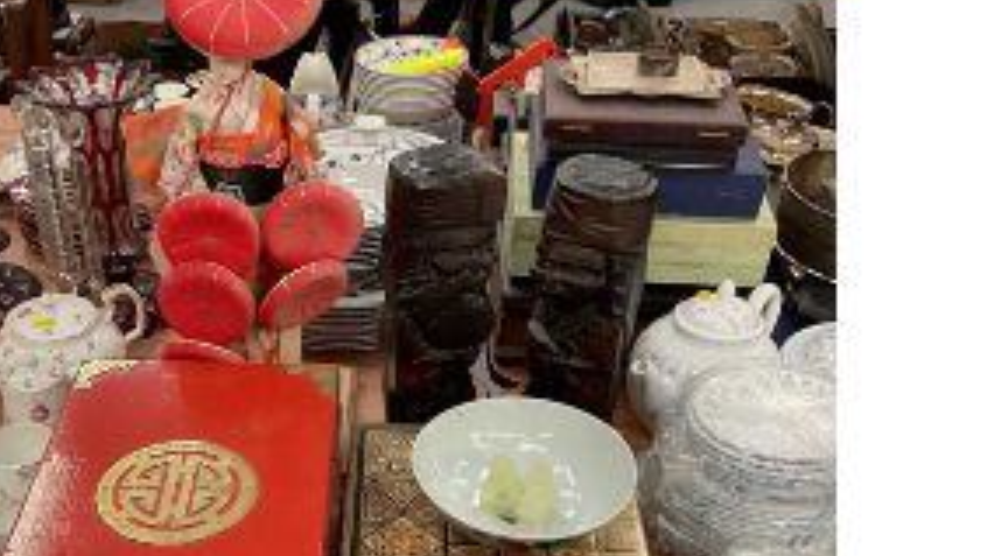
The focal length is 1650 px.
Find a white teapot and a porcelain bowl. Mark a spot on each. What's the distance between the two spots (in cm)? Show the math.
White teapot: at (64, 337), depth ≈ 165.7 cm
Porcelain bowl: at (526, 442), depth ≈ 151.5 cm
Difference across the image ≈ 46.1 cm
Depth difference = 165.7 − 151.5 = 14.2 cm
Total distance = √(difference across the image² + depth difference²) = √(46.1² + 14.2²) = 48.2 cm
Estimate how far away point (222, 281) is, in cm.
148.2
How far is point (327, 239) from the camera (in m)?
1.538
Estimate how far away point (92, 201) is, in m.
1.839
